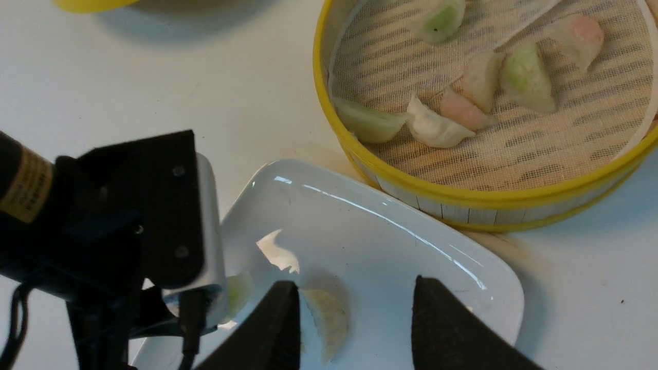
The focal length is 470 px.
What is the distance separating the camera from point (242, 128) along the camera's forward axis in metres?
0.44

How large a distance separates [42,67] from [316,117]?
0.36 meters

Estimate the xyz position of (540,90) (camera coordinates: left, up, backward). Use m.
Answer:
(-0.148, 0.076, -0.345)

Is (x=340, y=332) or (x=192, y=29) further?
(x=192, y=29)

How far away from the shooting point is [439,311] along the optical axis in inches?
3.74

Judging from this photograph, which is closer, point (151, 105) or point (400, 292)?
point (400, 292)

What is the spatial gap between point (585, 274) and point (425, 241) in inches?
4.39

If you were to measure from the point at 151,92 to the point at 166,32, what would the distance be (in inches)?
3.08

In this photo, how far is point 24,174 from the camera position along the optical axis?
8.03 inches

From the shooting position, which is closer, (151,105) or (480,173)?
(480,173)

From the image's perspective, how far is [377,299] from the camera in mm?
351

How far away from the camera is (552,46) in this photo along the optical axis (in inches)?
14.08

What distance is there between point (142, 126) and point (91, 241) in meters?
0.27

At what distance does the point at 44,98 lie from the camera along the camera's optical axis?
526mm

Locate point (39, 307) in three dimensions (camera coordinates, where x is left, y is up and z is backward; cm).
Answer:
(27.1, -10.3, -42.4)

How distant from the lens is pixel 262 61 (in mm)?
467

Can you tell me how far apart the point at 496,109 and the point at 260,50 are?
24.6cm

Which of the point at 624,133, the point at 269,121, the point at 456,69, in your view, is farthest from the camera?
the point at 269,121

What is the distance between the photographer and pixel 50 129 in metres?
0.51

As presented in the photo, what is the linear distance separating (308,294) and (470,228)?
132 millimetres

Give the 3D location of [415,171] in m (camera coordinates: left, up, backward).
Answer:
(-0.058, 0.017, -0.355)

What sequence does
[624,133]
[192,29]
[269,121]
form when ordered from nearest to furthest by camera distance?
[624,133]
[269,121]
[192,29]

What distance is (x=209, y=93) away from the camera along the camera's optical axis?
0.47m
